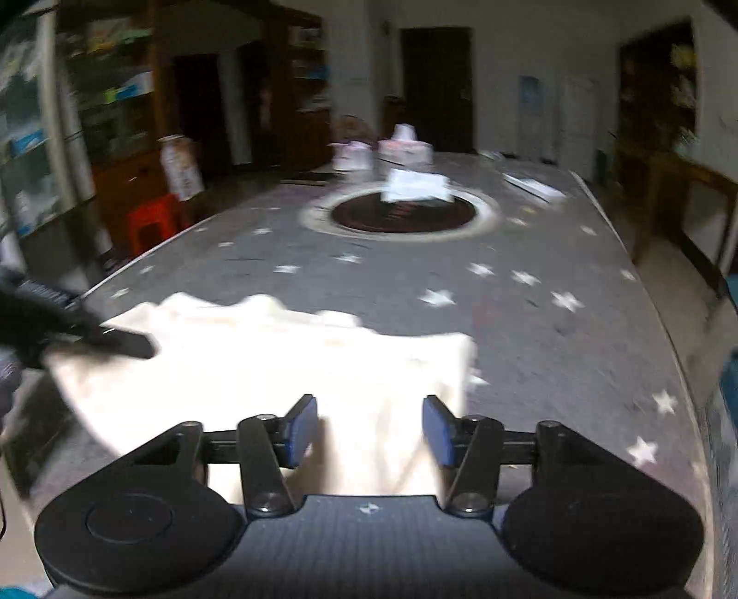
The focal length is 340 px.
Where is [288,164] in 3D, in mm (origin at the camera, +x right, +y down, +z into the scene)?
(-907, -1767, 3551)

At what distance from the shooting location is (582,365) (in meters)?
0.213

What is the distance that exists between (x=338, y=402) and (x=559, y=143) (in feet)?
14.933

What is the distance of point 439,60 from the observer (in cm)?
358.2

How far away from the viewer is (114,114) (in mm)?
1510

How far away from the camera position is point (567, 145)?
3.272 m

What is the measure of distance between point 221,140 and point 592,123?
4951mm

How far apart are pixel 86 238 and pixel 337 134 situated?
3.314 meters

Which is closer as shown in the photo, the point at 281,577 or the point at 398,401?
the point at 281,577

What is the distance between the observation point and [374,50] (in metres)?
3.261

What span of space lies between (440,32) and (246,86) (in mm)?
2754

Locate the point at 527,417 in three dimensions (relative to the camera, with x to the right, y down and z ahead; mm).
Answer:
(96, 59, 184)

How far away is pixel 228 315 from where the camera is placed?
9.73 inches

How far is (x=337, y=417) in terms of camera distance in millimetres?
157

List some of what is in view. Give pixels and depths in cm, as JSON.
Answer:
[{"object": "red stool", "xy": [152, 221], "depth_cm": 164.5}, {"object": "round black hotplate", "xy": [401, 214], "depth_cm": 49.8}]

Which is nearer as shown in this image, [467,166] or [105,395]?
[105,395]

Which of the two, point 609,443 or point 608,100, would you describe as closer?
point 609,443

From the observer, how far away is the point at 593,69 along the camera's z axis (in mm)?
2736
